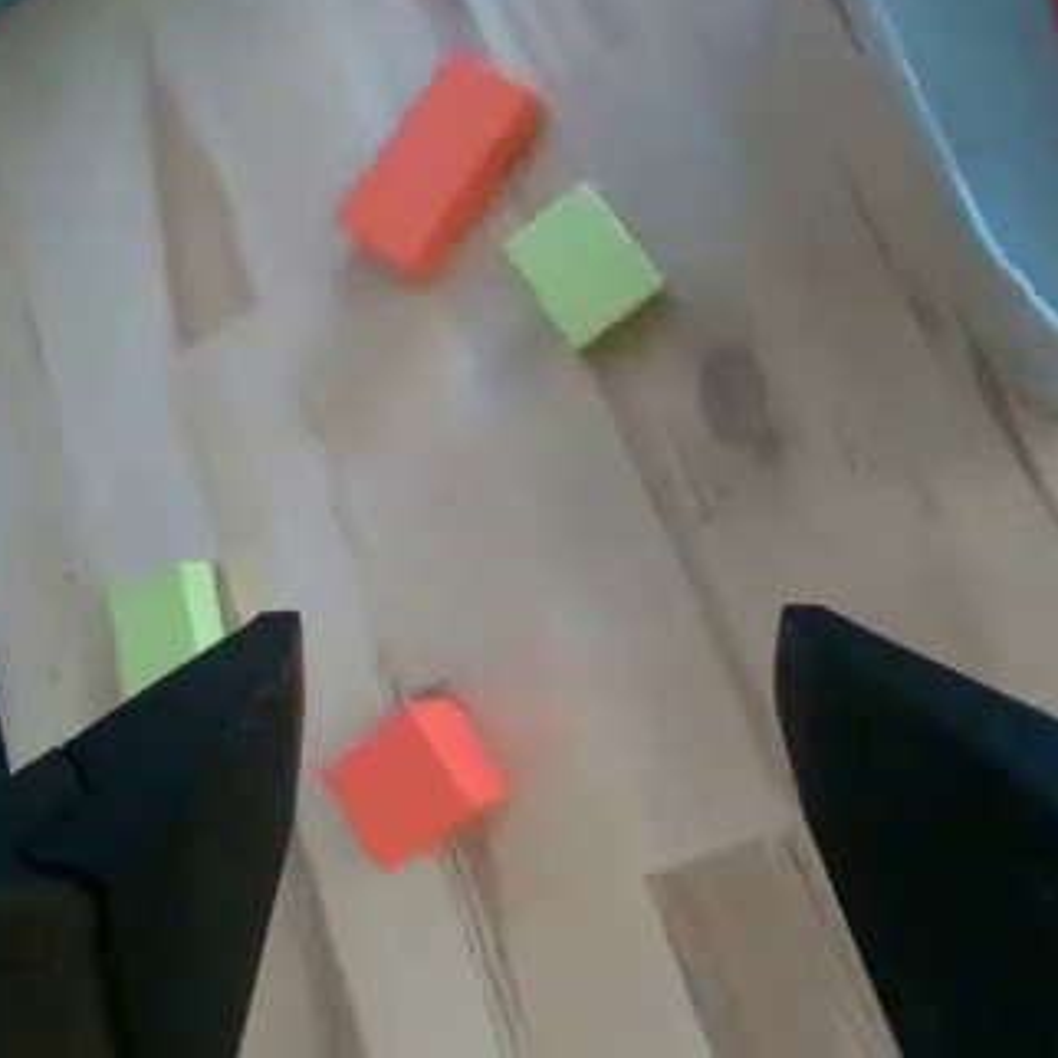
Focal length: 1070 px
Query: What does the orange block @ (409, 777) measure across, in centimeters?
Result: 4.0 centimeters
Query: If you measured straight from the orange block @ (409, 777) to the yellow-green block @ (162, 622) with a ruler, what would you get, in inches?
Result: 3.6 inches
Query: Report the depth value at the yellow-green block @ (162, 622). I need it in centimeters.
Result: 30.5 centimeters
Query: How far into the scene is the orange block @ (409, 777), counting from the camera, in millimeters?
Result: 259 millimeters
